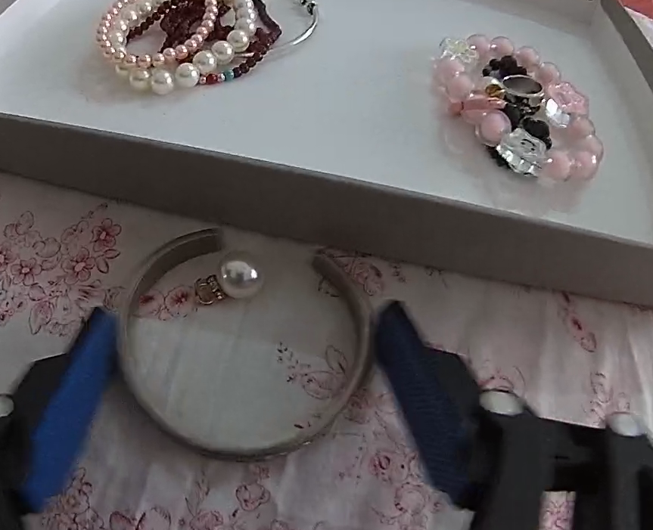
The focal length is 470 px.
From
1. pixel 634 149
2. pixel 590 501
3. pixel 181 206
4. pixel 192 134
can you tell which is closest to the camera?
pixel 590 501

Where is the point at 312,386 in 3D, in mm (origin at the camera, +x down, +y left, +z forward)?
(32, 3, 120)

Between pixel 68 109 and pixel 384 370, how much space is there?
0.150 metres

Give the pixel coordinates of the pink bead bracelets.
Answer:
(520, 110)

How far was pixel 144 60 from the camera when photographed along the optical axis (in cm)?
15.5

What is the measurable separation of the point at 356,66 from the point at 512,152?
0.076 metres

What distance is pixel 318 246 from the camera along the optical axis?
0.139 metres

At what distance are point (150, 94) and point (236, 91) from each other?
1.35 inches

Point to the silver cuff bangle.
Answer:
(248, 427)

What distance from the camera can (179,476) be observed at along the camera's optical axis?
0.339 feet

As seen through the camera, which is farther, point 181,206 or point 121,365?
point 181,206

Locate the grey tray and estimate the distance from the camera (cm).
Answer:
(323, 185), 11.2 cm

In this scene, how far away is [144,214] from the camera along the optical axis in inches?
5.42

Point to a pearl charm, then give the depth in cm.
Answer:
(239, 280), 12.5 cm

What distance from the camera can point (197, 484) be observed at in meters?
0.103

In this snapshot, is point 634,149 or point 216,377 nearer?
point 216,377

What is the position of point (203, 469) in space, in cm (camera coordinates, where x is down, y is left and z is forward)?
(5.2, 2.8, 10.5)

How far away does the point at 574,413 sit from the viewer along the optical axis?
12.3 cm

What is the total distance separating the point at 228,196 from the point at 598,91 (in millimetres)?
201

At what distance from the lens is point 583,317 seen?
14.0 centimetres

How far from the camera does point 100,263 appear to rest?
12.8 centimetres
